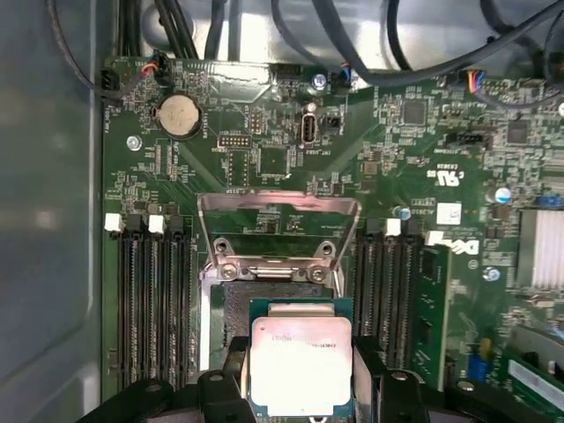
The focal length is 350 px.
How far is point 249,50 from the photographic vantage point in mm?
195

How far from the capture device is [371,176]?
18.8 centimetres

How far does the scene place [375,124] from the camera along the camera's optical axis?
0.612 ft

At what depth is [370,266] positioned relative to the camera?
0.19m

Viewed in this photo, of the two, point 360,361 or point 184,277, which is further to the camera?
point 184,277

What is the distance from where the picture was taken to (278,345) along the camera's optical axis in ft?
0.49

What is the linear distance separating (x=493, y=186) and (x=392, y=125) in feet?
0.22

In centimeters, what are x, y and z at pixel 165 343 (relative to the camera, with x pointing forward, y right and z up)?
(18.7, -6.2, -6.8)

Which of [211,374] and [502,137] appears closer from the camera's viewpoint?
[211,374]

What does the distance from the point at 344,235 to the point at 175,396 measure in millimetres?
115

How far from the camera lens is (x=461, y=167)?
190mm

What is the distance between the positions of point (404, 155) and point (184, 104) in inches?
4.67

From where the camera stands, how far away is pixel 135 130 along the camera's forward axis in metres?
0.18

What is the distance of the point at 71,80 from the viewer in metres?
0.16

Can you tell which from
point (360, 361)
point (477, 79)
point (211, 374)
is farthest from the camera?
point (477, 79)

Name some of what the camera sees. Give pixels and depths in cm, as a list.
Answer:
- open socket (240, 310): 18.4 cm
- cpu (301, 357): 14.8 cm
- motherboard (291, 159): 18.6 cm

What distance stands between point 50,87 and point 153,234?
0.253 feet

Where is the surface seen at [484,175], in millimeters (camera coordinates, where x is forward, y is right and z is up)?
(191, 112, 22)
